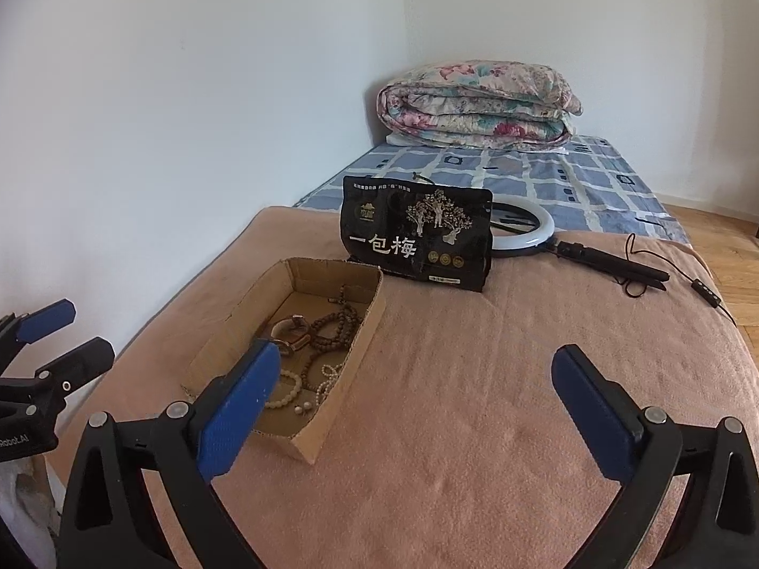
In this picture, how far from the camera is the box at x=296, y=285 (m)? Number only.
0.489

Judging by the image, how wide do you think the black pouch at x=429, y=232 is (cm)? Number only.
14.4

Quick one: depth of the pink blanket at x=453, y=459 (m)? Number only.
0.266

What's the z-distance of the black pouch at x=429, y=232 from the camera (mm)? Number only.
480

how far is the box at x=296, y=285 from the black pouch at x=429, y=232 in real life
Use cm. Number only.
22.2

